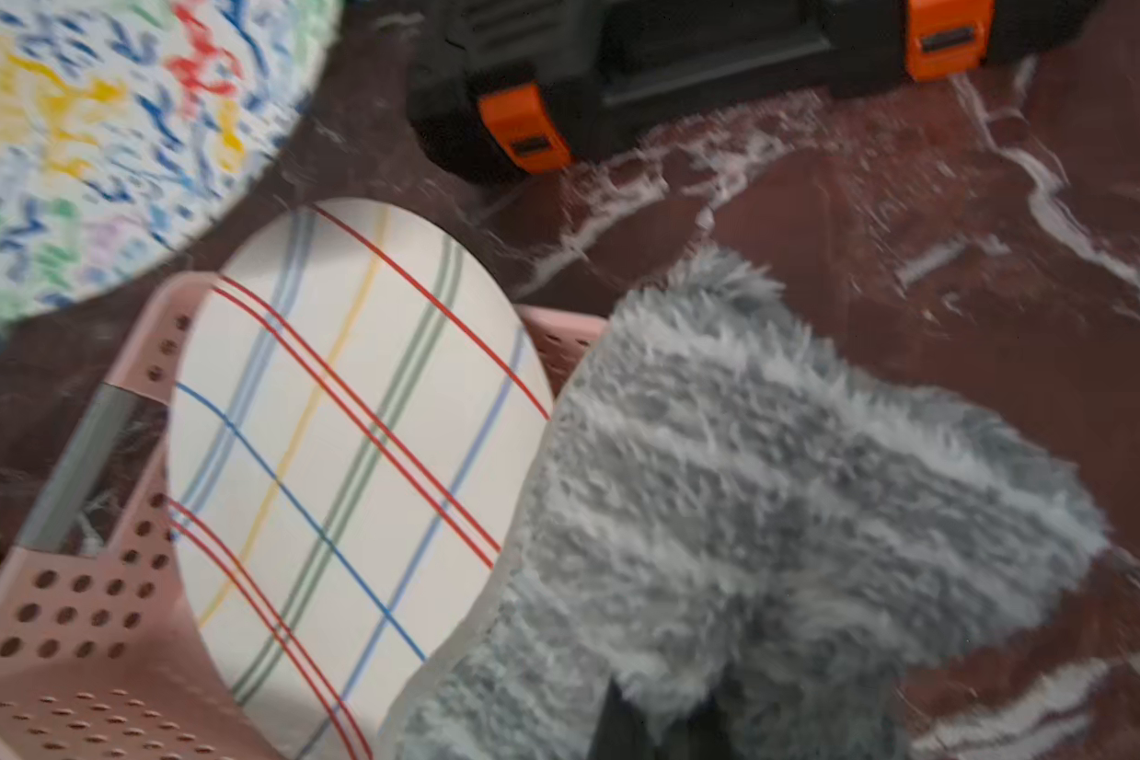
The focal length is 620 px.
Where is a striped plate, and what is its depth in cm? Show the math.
Location: (361, 398)
Opposite edges: (235, 695), (436, 227)
Size in the image = √((436 - 235)² + (695 - 227)²) = 509 px
Physical size ≈ 25.0 cm
Distance from the camera = focal length × physical size / size in the image = 620 × 25.0 / 509 = 30.5 cm
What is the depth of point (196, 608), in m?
0.33
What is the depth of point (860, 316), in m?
0.30
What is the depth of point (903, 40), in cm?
30.1
